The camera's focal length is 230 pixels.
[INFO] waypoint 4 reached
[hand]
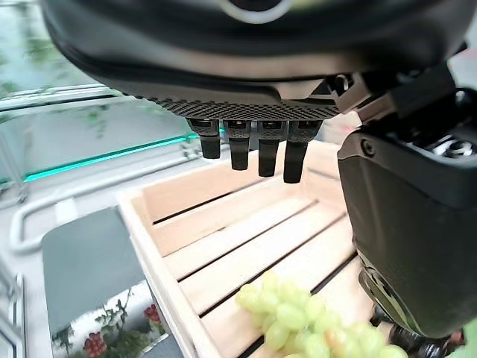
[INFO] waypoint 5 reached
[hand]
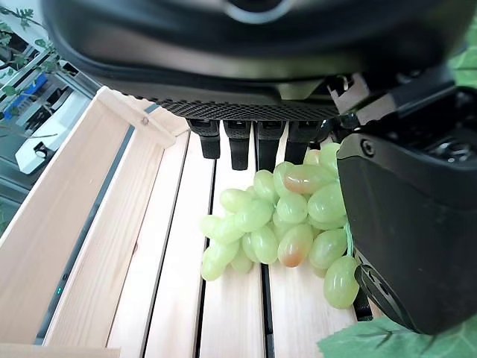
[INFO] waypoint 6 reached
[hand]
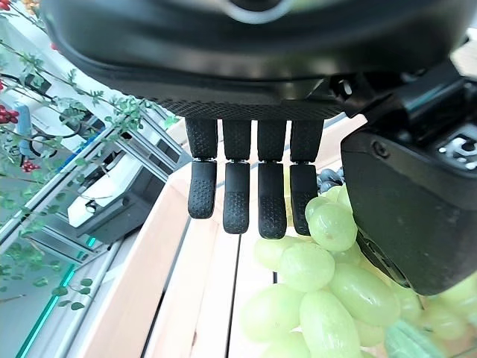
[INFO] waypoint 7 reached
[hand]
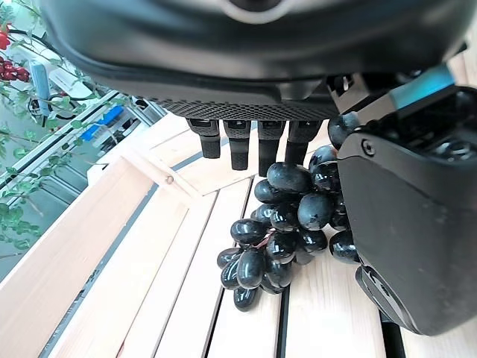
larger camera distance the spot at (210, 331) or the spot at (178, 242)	The spot at (178, 242)
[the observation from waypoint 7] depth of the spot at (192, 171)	13.7 in
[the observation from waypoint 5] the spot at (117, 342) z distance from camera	9.3 in
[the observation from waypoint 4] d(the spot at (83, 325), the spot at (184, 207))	7.7 in
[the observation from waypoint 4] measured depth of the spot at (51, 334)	10.7 in
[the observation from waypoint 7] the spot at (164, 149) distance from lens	13.0 in
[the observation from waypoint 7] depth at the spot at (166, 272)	11.1 in
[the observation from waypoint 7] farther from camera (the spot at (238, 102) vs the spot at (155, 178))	The spot at (155, 178)
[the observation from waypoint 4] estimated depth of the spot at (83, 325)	10.9 in
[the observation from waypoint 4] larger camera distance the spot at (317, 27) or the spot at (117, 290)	The spot at (117, 290)
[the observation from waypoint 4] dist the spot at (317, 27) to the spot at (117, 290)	15.2 in
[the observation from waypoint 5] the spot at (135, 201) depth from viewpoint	13.4 in
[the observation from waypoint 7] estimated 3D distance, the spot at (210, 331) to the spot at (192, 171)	8.7 in
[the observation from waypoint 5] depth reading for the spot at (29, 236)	9.3 in
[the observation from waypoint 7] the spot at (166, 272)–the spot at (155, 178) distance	5.7 in
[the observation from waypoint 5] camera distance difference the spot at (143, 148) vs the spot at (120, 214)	2.8 in
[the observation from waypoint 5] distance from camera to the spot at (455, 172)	1.8 in
